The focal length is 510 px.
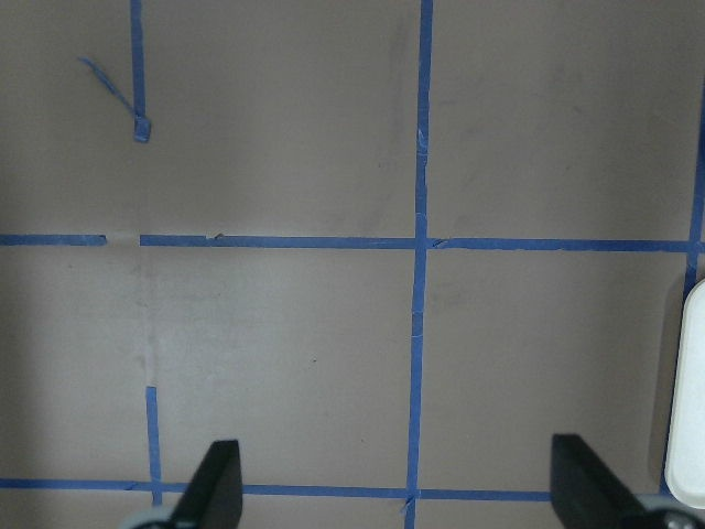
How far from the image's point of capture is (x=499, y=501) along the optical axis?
0.490m

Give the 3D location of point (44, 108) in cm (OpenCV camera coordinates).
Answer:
(-26.9, -13.5, 44.3)

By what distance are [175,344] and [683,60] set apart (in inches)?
19.85

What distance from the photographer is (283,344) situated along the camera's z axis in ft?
1.544

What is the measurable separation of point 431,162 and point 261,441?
0.991ft

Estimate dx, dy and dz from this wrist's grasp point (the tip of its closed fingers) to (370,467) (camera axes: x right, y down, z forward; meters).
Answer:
(0.003, 0.136, 0.327)

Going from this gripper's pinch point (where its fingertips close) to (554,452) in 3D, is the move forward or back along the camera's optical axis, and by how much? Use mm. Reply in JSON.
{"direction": "back", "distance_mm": 18}

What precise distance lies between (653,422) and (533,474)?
120 mm

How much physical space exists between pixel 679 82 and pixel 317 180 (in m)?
0.314

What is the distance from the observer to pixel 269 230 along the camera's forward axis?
0.455 m

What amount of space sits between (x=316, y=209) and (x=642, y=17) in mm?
314

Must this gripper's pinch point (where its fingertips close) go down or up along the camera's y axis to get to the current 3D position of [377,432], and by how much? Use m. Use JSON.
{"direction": "down", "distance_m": 0.100}

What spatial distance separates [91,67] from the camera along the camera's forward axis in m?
0.435

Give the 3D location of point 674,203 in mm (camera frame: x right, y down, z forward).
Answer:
(277, -53, 442)

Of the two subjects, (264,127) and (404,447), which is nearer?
(264,127)

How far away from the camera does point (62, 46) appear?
43.4 centimetres

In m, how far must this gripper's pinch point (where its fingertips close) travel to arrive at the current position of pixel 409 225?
0.307

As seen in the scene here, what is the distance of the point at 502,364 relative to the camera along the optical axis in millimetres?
469

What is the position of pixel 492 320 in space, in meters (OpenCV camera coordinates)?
(0.125, 0.050, 0.462)

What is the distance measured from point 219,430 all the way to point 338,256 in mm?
202

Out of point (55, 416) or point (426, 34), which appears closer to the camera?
point (426, 34)

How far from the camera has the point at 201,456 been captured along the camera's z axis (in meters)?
0.490

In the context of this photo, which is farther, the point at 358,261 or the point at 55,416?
the point at 55,416

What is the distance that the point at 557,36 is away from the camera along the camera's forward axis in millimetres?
423

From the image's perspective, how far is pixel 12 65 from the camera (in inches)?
17.24
